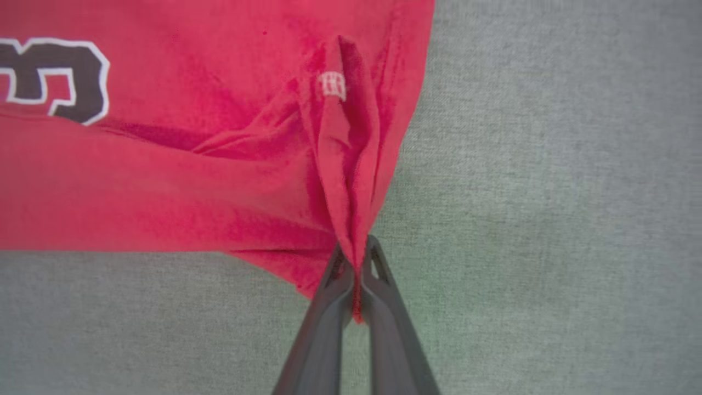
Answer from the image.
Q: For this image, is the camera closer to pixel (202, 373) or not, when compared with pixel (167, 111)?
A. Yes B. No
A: B
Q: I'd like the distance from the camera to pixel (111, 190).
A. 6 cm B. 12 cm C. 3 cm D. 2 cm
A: B
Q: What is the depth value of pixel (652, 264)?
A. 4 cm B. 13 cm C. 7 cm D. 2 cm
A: B
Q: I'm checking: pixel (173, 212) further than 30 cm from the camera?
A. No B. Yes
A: A
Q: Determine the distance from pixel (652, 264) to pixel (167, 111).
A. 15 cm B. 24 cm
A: B
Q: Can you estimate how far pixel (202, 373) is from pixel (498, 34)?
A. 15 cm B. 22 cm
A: B
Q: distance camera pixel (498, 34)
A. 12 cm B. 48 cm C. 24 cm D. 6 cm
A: A
